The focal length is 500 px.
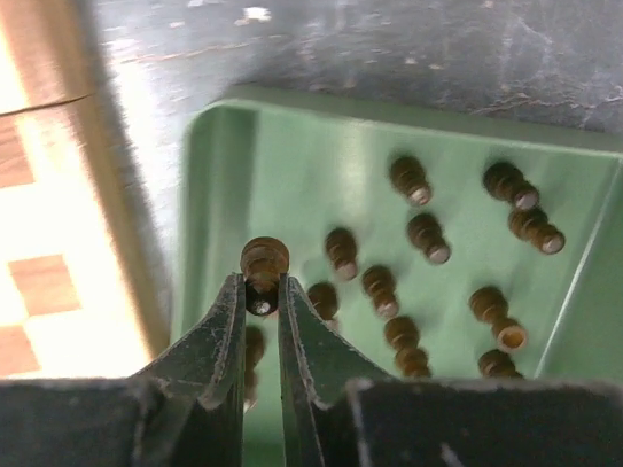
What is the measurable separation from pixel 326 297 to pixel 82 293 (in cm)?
10.9

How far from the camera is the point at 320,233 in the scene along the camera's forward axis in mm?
227

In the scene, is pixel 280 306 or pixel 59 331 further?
pixel 59 331

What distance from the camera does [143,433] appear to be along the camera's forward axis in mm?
33

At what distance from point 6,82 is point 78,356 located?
12.2 centimetres

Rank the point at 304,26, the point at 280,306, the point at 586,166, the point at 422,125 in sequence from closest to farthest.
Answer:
the point at 280,306
the point at 422,125
the point at 304,26
the point at 586,166

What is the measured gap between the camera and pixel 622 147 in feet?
0.576

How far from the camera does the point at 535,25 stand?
19.9 cm

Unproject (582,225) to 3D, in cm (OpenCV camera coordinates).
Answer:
(12.1, -0.4, 23.2)

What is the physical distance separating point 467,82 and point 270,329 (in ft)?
0.473

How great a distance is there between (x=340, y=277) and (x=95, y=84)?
13.3 centimetres

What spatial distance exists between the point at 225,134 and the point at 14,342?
0.443 ft

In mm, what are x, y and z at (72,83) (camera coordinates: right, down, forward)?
(-90, -57, 179)

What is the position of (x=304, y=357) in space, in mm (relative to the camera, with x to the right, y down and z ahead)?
(-1, 22, 87)

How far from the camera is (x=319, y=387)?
2.87 inches

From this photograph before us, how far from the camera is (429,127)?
0.507 ft

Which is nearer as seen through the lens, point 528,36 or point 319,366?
point 319,366

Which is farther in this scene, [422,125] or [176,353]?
[422,125]

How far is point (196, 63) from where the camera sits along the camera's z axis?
0.196 meters

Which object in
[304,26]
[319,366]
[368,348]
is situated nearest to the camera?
[319,366]

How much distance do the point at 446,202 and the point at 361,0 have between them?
3.64 inches

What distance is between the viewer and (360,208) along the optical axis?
22.4 cm

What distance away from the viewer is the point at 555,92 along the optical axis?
0.209m
